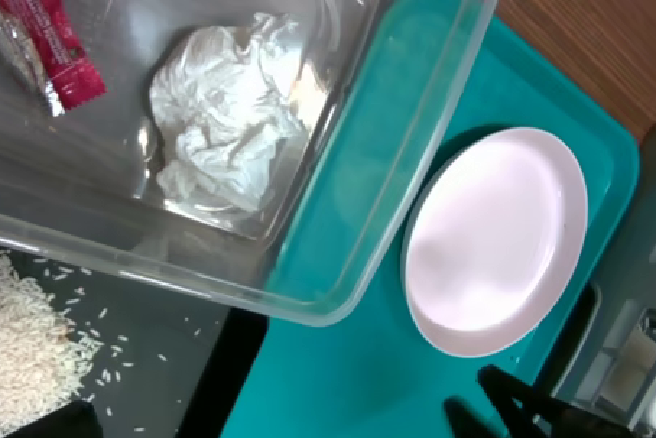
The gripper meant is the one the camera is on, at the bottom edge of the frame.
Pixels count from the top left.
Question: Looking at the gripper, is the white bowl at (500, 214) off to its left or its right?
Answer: Right.

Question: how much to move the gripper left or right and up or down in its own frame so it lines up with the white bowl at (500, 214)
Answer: 14.1 centimetres to the right / 6.1 centimetres down.

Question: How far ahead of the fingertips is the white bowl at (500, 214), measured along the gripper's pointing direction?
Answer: 28.7 centimetres.

